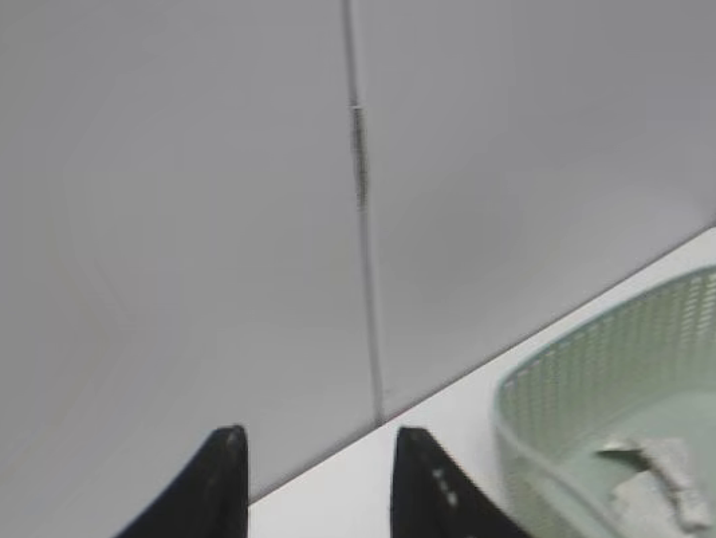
The lateral shift required before the jaws line up with the pale green basket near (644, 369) is 206 mm to the right.
The gripper's remaining advance to be level with the pale green basket is 267 mm.
